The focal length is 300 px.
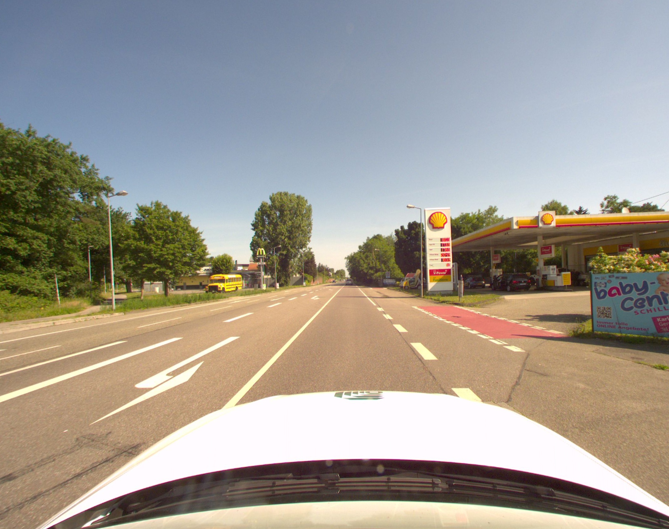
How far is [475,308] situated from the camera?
14.2 metres

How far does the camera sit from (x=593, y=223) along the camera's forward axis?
2023cm

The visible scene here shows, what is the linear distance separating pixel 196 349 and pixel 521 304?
54.7 feet

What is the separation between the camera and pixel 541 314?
454 inches

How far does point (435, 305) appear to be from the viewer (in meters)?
15.9

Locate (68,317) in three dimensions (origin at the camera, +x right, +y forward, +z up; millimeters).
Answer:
(-14293, 17017, -2867)

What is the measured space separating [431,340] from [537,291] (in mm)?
21839

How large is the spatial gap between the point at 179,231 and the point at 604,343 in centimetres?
3332

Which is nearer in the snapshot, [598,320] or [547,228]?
[598,320]

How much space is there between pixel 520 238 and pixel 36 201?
38797 mm

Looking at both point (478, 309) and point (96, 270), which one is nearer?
point (478, 309)

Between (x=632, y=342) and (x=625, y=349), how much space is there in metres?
0.88

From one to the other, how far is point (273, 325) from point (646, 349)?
31.0ft

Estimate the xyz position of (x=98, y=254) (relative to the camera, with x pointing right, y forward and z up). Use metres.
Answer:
(-31.03, 41.81, 1.20)

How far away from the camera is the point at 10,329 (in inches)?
513

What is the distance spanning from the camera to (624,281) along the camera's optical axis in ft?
21.2

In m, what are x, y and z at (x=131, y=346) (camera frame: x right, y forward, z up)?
(-4.75, 7.30, -1.94)

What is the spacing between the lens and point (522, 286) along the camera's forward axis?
24.3 m

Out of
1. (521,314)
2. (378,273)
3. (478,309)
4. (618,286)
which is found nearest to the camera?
(618,286)

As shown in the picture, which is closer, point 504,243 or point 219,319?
point 219,319

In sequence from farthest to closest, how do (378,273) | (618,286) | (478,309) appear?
1. (378,273)
2. (478,309)
3. (618,286)

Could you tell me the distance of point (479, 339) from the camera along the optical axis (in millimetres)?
6854

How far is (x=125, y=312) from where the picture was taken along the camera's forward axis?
18916 mm
